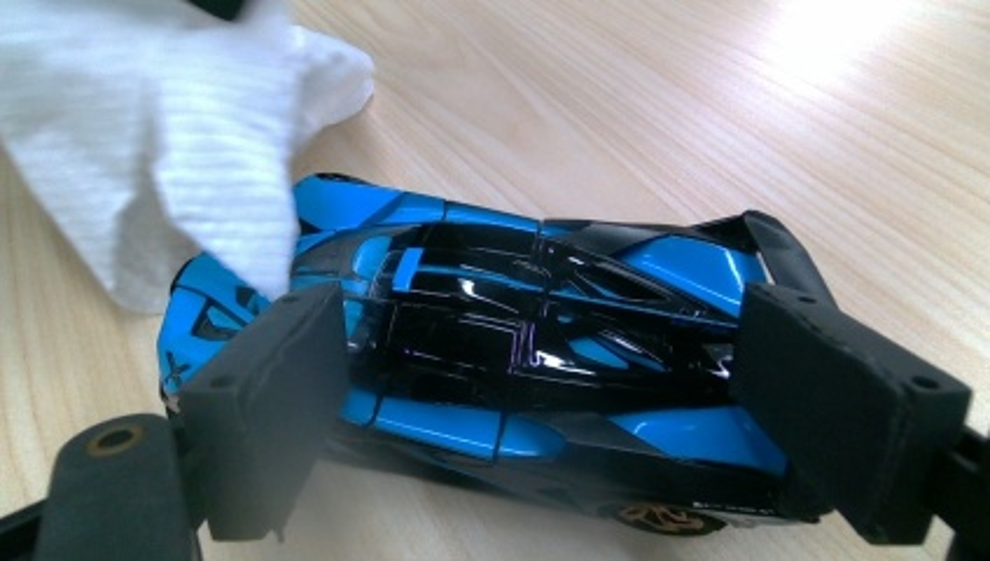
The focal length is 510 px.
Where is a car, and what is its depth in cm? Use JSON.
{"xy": [540, 330], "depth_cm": 9.8}
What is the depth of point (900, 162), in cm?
18.4
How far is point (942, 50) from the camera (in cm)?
23.3
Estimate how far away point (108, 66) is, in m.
0.115
